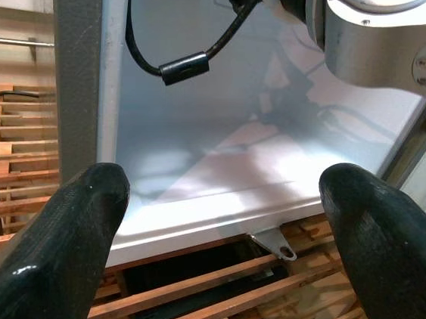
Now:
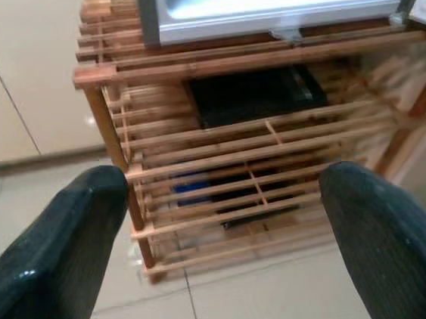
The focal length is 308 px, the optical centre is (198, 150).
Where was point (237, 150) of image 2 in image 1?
out of view
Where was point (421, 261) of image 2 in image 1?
on the gripper
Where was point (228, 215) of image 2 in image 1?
out of view
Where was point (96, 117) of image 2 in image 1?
out of view
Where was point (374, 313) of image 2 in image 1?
on the gripper
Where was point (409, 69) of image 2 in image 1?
hidden
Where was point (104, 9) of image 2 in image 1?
out of view
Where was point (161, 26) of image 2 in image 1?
hidden
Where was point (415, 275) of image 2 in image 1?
on the gripper
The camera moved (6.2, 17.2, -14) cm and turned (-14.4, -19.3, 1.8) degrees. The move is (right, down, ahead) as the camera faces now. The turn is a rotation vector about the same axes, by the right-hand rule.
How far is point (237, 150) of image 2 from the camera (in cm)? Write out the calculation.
In image 1: out of view, so can't triangulate
Depth by eye ~ 54.7 cm
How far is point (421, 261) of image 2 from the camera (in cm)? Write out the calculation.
In image 1: it moves with the camera, so can't triangulate
Depth by eye ~ 5.9 cm
